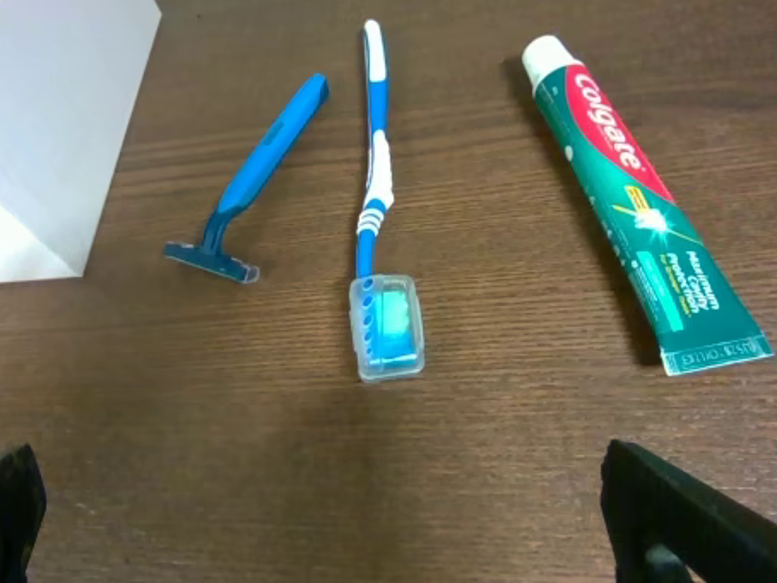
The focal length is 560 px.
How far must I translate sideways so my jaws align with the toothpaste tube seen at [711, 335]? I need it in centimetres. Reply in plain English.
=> To line the gripper up with the toothpaste tube seen at [711, 335], it needs to move 12.2 centimetres right.
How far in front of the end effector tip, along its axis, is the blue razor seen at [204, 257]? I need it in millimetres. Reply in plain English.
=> To be level with the blue razor seen at [204, 257], the gripper must still advance 141 millimetres.
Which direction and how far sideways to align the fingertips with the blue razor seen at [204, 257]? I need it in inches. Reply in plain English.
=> The lateral shift required before the jaws line up with the blue razor seen at [204, 257] is 1.7 inches left.
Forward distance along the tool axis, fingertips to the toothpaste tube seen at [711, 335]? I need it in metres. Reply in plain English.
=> Only counting the approach direction, the toothpaste tube seen at [711, 335] is forward of the fingertip plane by 0.074 metres.
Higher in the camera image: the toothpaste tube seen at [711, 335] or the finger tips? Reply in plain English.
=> The toothpaste tube seen at [711, 335] is higher in the camera image.
